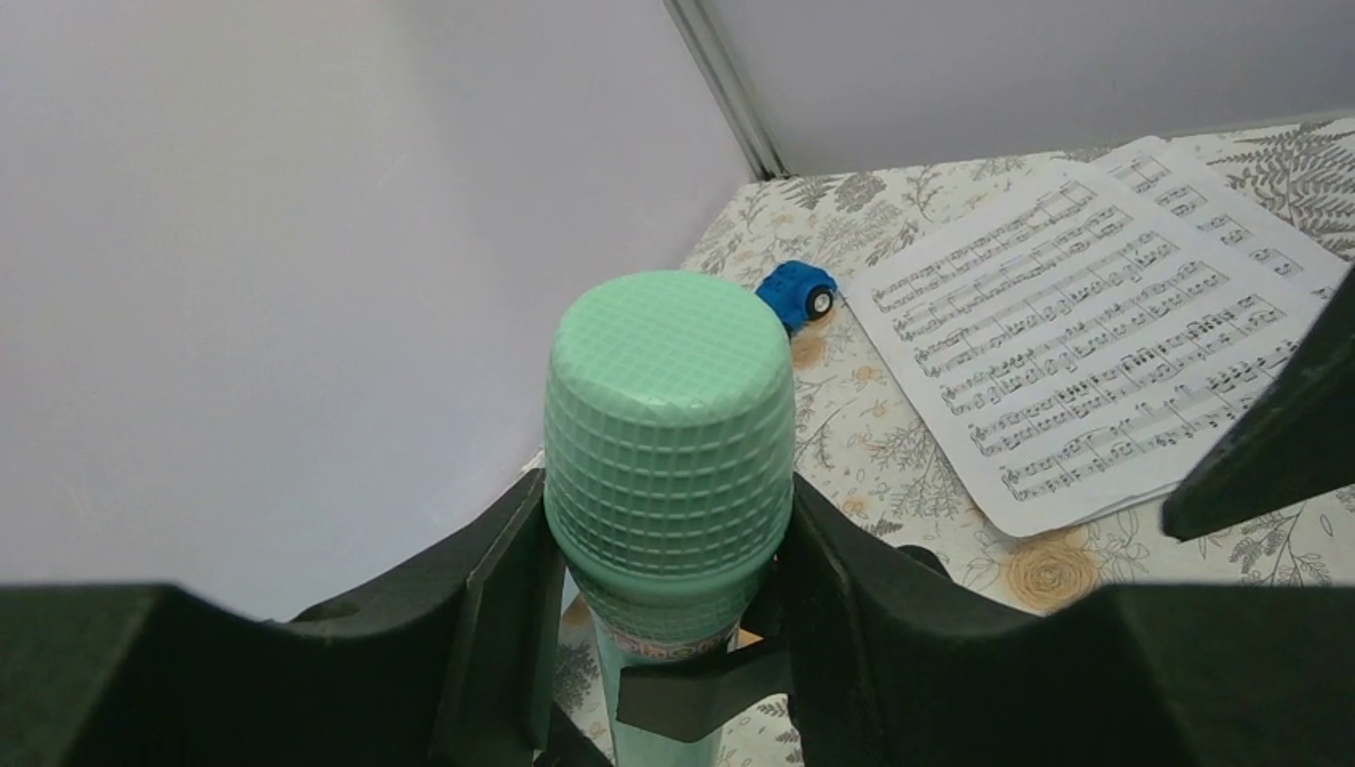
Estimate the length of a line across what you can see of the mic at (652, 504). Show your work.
Actual size: about 4.0 cm
Edges: (545, 485), (787, 529)
Size in pixels = sqrt((787 - 545)^2 + (529 - 485)^2) = 246 px
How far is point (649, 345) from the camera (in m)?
0.097
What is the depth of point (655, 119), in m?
0.735
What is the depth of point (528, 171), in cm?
64.1
